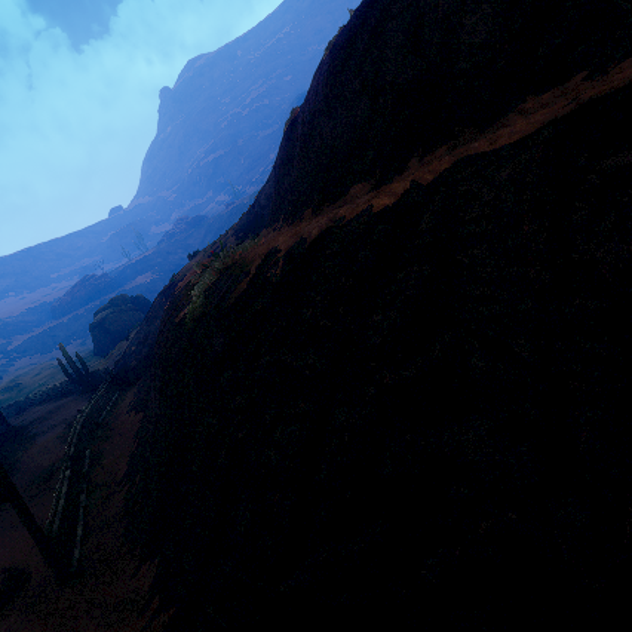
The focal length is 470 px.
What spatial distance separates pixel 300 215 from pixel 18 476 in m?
16.0

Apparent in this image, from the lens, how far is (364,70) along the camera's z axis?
762 cm

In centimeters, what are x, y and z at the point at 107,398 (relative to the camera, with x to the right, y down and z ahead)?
(-946, 370, 2029)

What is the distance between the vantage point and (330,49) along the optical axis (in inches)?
364

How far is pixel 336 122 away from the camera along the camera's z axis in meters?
8.13

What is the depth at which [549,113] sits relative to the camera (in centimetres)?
446

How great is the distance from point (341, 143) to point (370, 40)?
1.57m

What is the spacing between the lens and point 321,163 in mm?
8344

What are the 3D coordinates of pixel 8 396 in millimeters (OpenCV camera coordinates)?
(-37223, 9751, 52777)

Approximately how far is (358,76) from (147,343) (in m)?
22.2

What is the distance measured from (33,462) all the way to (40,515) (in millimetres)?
7130

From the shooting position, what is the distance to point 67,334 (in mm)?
73337

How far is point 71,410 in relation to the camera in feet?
79.1

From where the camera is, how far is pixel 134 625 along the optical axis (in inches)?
244

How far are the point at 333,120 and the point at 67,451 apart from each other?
1101cm

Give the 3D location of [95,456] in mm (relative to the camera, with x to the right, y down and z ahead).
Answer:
(-7015, 4427, 14219)

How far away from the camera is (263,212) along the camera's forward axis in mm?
25011
